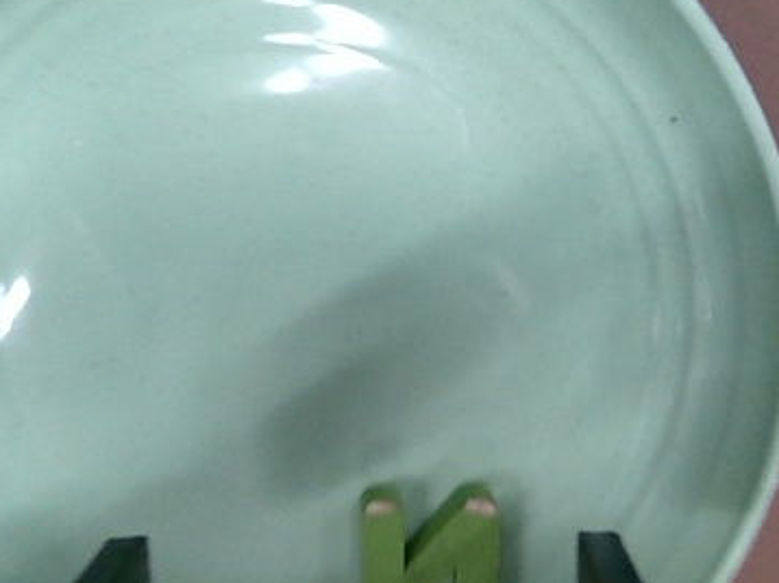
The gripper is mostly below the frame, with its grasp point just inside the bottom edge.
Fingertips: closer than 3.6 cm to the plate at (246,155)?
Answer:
Nope.
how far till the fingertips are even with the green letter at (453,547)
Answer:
0.015 m more.
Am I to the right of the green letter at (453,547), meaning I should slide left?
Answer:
Nope.
